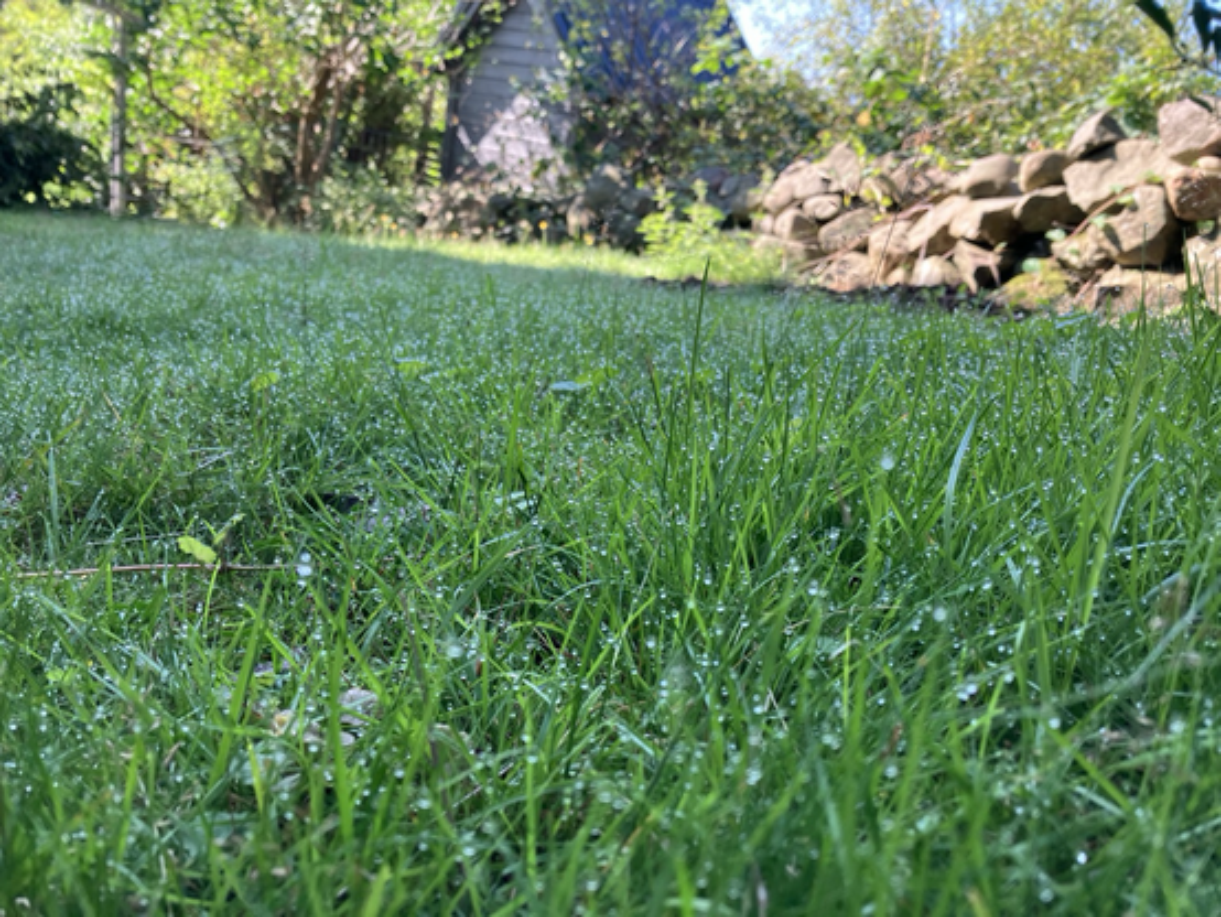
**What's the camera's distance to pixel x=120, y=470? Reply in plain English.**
From where the picture was taken, pixel x=120, y=470 is about 2.10 m away.

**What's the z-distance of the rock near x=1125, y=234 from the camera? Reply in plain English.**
The estimated depth of the rock near x=1125, y=234 from the camera is 3.24 m.

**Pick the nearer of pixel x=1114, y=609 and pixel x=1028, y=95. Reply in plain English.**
In the comparison between pixel x=1114, y=609 and pixel x=1028, y=95, the closer to the camera is pixel x=1114, y=609.

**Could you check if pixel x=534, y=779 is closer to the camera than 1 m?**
No

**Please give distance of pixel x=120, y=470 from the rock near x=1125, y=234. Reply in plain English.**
The rock near x=1125, y=234 lies at a distance from pixel x=120, y=470 of about 2.73 m.

